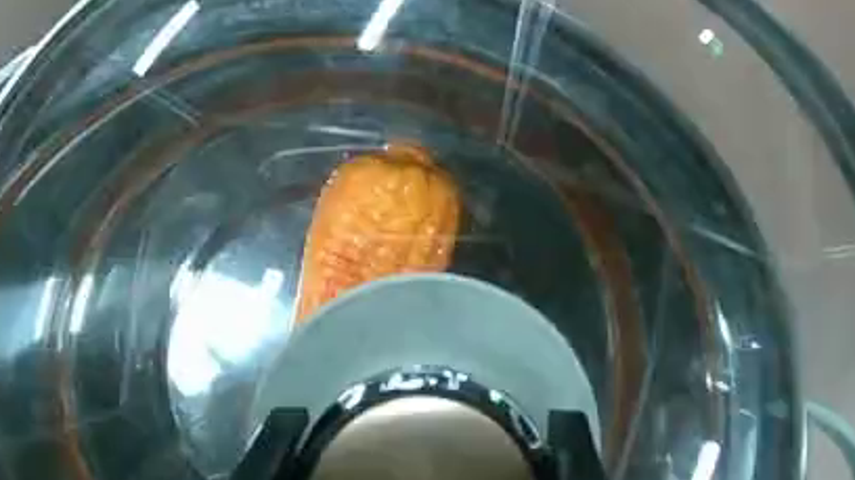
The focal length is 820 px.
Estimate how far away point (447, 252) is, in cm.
23.7
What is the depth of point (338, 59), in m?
0.209
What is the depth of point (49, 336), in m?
0.202
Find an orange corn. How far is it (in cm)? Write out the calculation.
Pixel: (384, 219)
Endpoints: (304, 247), (460, 191)
Size in the image = sqrt((460 - 304)^2 + (247 - 191)^2) = 166 px
Actual size: about 4.8 cm
Depth = focal length * actual size / size in the image = 820 * 4.8 / 166 = 23.7 cm
